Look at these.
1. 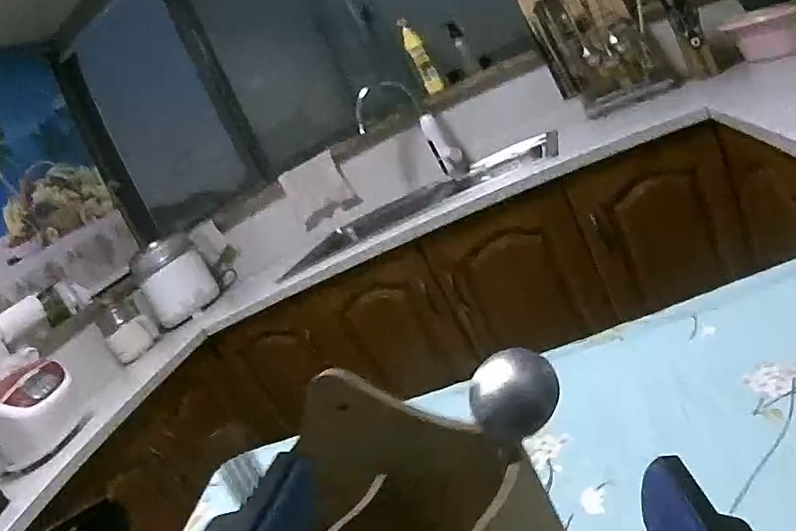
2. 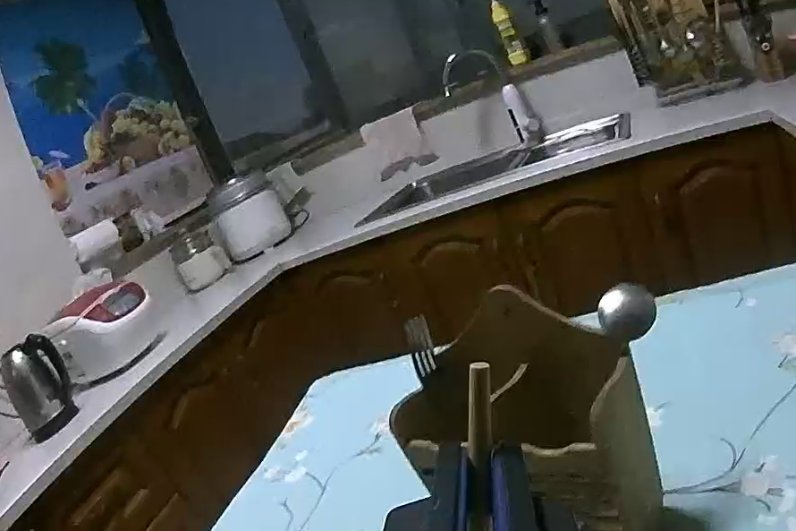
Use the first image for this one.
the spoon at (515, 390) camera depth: 21cm
